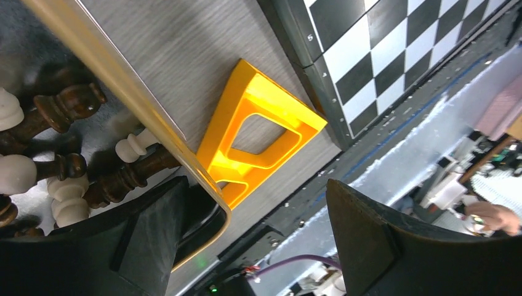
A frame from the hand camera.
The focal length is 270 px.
- What is the fingertip distance to the yellow block @ (x=252, y=97)? Tell me briefly.
- 5 cm from the fingertips.
